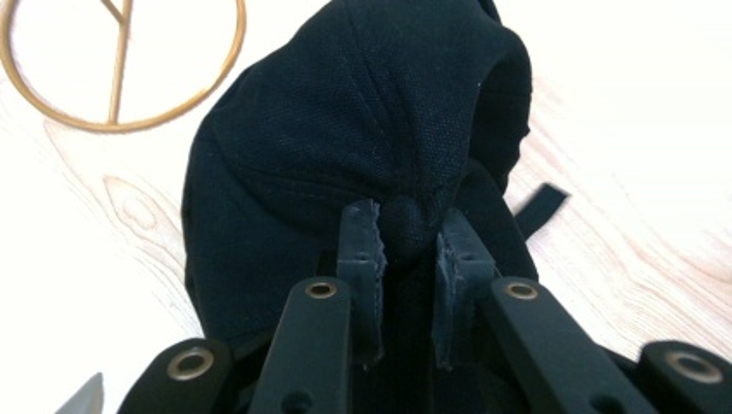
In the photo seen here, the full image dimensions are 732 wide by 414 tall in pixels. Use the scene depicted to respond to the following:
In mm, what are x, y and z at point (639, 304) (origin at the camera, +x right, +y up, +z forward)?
(176, -63, 239)

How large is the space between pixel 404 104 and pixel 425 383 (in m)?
0.065

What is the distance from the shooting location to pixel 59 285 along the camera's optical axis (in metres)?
0.223

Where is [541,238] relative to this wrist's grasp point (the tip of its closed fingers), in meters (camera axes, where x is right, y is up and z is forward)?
(0.106, -0.015, 0.133)

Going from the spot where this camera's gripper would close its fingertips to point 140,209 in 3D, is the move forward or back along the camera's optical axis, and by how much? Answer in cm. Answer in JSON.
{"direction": "forward", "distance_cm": 11.9}

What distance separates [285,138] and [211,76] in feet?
0.584

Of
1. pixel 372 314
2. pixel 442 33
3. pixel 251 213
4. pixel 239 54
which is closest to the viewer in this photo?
pixel 372 314

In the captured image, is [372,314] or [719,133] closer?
[372,314]

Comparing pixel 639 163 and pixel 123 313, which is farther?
pixel 639 163

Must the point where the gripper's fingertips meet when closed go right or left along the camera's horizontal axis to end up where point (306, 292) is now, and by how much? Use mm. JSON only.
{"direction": "left", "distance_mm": 19}

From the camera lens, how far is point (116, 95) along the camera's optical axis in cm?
24.3

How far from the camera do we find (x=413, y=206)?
0.090 m

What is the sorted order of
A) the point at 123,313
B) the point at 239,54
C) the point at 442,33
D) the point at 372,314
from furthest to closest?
the point at 239,54, the point at 123,313, the point at 442,33, the point at 372,314

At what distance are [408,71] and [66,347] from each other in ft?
0.827

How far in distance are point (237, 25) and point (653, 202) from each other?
30.9cm

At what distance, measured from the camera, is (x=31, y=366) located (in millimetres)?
215

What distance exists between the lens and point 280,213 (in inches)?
4.55

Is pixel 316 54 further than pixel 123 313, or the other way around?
pixel 123 313

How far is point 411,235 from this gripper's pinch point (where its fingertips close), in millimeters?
25

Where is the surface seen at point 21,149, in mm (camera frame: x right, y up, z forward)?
(-218, 36, 236)

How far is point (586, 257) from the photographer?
0.244 meters

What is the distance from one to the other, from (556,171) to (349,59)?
208 millimetres

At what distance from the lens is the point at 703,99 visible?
0.269 metres

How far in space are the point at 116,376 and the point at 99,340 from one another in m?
0.024

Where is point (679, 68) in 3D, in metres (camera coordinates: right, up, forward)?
(0.230, 0.102, 0.273)

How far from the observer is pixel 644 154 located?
0.259m

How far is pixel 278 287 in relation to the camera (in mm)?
115
